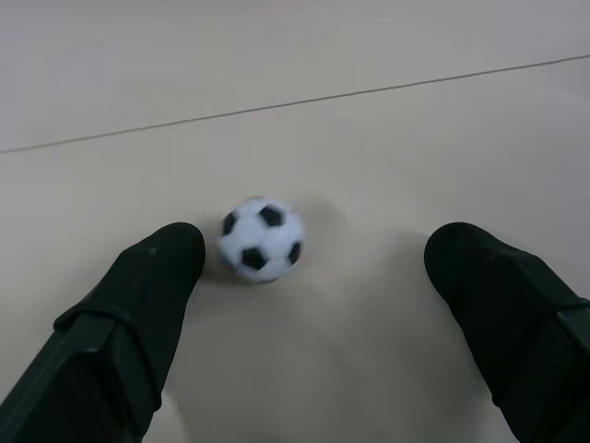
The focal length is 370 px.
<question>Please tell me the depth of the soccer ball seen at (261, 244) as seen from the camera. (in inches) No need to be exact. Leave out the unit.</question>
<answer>3</answer>
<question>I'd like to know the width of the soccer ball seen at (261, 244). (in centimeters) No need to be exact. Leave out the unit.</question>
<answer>2</answer>
